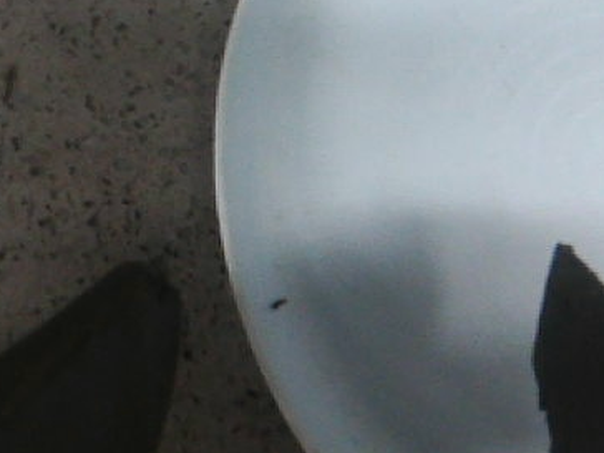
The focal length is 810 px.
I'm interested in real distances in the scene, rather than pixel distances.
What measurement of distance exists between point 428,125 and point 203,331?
0.065m

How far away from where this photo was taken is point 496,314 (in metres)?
0.175

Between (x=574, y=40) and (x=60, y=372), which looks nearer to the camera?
(x=60, y=372)

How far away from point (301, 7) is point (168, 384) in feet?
0.264

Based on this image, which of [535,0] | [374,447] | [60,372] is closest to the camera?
[60,372]

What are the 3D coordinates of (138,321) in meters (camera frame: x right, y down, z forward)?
(-0.021, 0.012, 0.107)

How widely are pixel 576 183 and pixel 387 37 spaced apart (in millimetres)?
54

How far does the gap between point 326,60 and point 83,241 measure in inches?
2.43

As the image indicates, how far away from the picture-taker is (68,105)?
0.171 meters

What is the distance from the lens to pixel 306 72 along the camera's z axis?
16.9 cm

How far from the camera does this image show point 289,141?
16.7 centimetres

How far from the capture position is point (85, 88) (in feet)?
0.563

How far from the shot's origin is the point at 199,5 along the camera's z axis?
0.176 metres

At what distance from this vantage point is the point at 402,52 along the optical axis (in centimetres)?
17.9

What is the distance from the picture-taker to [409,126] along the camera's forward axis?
6.99 inches

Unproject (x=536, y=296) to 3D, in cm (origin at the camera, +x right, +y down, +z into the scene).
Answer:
(5.1, 1.5, 17.6)

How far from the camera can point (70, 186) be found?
0.169m

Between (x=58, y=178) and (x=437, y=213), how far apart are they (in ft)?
0.259

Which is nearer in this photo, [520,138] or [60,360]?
[60,360]

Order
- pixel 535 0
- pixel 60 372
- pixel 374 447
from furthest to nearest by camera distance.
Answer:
pixel 535 0
pixel 374 447
pixel 60 372

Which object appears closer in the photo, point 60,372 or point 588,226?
point 60,372

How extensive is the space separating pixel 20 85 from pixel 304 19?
6.0 centimetres

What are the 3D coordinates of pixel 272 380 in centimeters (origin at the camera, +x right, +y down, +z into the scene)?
(-0.5, 2.8, 15.6)
